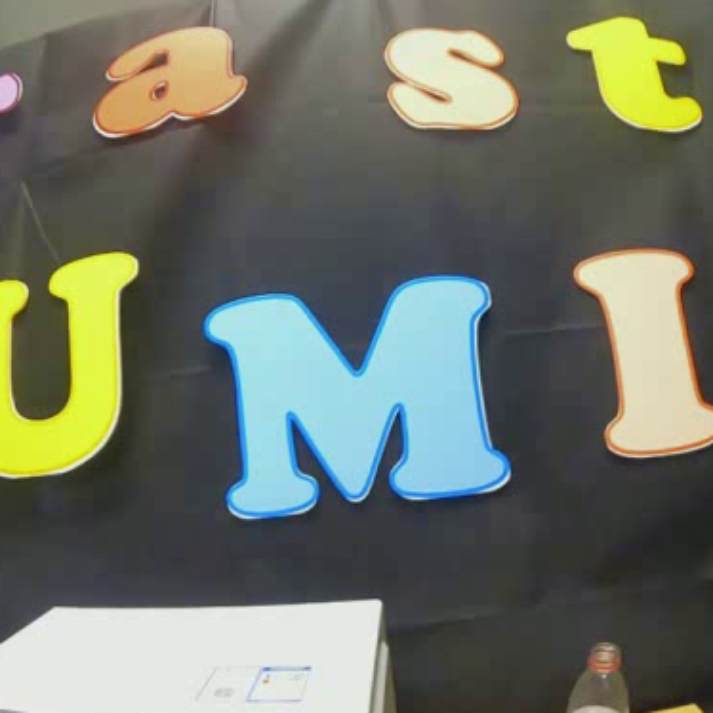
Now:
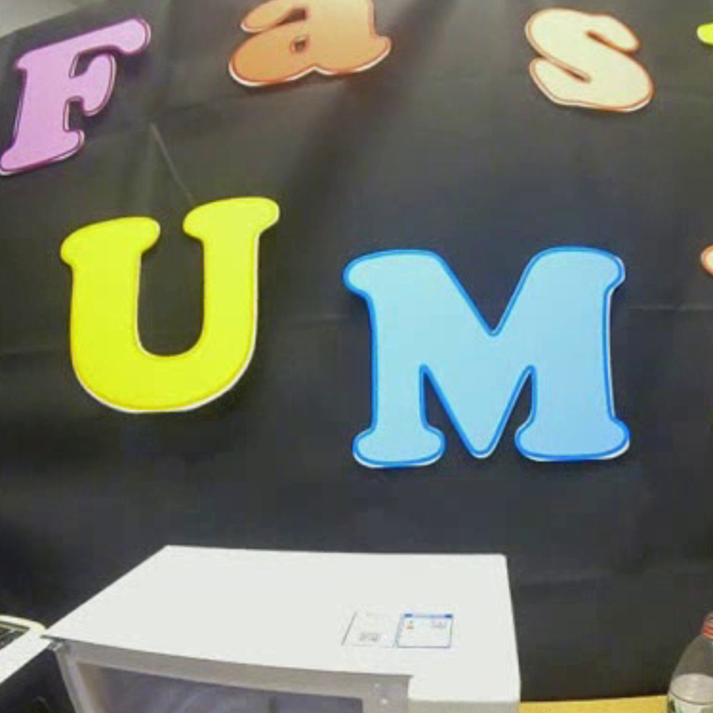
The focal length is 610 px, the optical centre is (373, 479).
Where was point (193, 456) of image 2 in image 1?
[76, 517]
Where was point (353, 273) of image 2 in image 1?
[214, 323]
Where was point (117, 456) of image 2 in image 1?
[5, 520]
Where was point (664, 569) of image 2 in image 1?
[560, 598]
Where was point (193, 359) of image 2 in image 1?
[64, 421]
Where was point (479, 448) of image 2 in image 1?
[353, 492]
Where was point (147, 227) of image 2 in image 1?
[16, 290]
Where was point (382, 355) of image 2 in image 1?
[248, 405]
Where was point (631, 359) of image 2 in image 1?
[506, 386]
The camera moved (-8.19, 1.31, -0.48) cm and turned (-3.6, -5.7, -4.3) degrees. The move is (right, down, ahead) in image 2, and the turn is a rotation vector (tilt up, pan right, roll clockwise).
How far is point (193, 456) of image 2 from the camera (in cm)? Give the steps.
Same point in image 1: (76, 517)
Lens distortion: too large to triangulate
Depth by eye ≈ 76.4 cm
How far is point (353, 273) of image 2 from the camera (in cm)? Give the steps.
Same point in image 1: (214, 323)
Lens distortion: too large to triangulate
Depth by eye ≈ 71.0 cm
